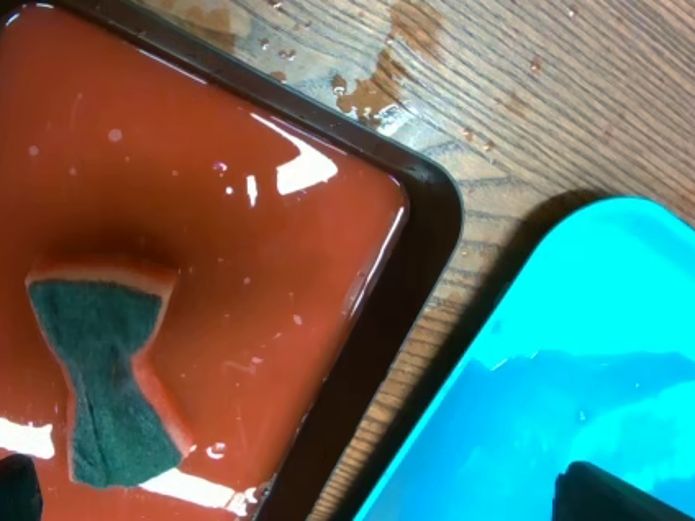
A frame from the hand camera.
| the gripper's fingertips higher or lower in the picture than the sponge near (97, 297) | lower |
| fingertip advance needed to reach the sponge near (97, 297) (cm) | 10.1 |
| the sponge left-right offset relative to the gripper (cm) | left 7.2 |
